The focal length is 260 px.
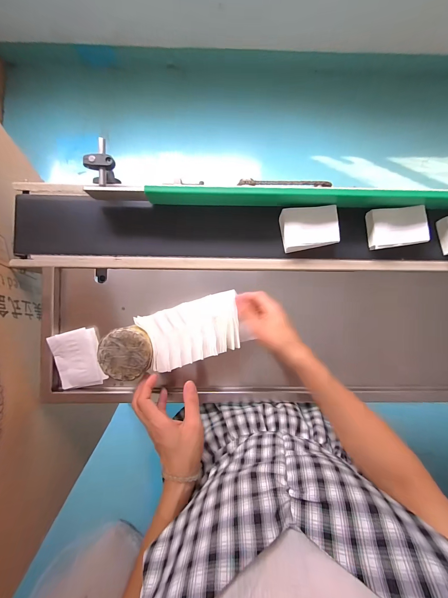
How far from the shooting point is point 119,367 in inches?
15.83

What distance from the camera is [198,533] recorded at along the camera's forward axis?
0.780 ft

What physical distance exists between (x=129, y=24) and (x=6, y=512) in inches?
90.76

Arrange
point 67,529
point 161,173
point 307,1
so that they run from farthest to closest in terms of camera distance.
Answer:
1. point 161,173
2. point 67,529
3. point 307,1

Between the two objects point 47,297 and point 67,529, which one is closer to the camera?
point 47,297

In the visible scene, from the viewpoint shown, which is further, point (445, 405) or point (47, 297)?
point (445, 405)

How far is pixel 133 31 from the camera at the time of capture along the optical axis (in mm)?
1594

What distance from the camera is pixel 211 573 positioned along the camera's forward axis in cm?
20.2

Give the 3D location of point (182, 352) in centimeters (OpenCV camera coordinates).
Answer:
(-6.9, 8.8, 43.0)

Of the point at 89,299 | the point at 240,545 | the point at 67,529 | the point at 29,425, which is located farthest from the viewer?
the point at 67,529

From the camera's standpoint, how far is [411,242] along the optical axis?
0.49m

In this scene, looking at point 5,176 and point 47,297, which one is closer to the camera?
point 47,297

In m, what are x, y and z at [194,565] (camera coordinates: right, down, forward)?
(-0.024, 0.216, 0.210)

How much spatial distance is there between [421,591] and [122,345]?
1.285ft

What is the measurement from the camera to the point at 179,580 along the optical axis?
0.20 m

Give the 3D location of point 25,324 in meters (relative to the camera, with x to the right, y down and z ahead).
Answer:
(-0.387, 0.049, 0.506)

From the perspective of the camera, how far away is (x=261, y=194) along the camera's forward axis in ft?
1.70

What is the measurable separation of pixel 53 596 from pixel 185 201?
1.60 meters

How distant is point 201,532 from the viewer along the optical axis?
23.6cm

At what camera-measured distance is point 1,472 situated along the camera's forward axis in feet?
1.21

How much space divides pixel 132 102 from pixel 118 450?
2.02 metres

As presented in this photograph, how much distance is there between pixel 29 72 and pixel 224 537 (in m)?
2.08

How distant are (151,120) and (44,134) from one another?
2.065 ft
